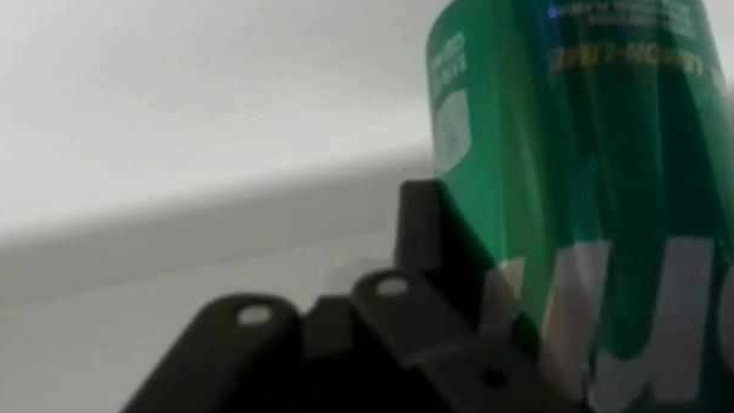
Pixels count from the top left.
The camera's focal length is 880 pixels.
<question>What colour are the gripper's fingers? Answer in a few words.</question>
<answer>Black or dark grey</answer>
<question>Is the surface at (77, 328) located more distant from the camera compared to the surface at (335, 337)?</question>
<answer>Yep</answer>
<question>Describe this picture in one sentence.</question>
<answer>A blurry close-up shows a green drink can with pale lettering beside a dark robot gripper, against a plain whitish background.</answer>
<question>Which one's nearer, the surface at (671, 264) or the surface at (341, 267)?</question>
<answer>The surface at (671, 264)</answer>
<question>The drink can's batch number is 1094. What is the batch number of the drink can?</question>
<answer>The drink can's batch number is 1094.</answer>
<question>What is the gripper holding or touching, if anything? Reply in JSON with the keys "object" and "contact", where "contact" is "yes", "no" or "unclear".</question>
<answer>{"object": "drink can", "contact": "unclear"}</answer>
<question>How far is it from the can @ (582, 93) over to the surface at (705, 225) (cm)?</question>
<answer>Roughly 2.8 centimeters</answer>
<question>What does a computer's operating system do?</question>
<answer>It manages the computer's hardware and lets other programs run on it.</answer>
